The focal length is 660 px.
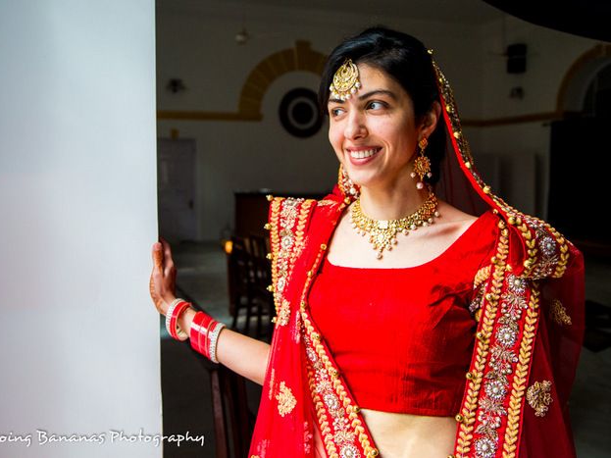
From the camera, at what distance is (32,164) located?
1.40m

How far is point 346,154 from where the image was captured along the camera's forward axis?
4.14ft

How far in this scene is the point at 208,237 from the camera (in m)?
10.8

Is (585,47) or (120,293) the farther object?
(585,47)

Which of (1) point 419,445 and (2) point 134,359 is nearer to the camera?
(1) point 419,445

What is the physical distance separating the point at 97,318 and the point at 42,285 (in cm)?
14

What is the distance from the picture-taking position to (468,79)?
473 inches

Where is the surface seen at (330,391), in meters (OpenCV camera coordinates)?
(0.05, 0.32, 1.29)

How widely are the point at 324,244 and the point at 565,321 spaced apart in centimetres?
50

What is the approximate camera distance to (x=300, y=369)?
1301 millimetres

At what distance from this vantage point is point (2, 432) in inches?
56.2

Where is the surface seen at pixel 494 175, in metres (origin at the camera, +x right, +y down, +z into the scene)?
(3.34, -0.95, 11.52)

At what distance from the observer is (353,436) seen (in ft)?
4.13

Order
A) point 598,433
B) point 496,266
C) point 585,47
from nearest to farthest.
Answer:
point 496,266
point 598,433
point 585,47

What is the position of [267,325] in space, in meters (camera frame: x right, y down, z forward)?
(-0.32, 0.81, 5.53)

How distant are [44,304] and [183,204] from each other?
30.8 ft

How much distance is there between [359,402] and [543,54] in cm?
1031

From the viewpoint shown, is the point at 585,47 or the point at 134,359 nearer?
the point at 134,359

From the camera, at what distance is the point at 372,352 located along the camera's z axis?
1.23m

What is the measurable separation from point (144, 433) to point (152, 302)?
32 cm

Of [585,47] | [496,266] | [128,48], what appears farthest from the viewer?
[585,47]

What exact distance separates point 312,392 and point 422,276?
0.33 m

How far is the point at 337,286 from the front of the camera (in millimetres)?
1299
